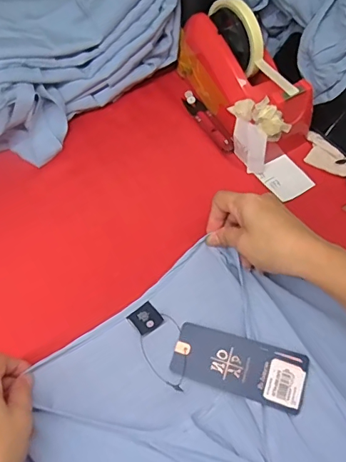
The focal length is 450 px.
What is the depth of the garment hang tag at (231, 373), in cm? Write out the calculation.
Endpoints: (175, 344), (305, 387)
True span ≈ 12.4 cm
Apparent span = √((305 − 175)² + (387 − 344)²) = 137 px
Distance from the camera = focal length × true span / apparent span = 450 × 12.4 / 137 = 40.7 cm
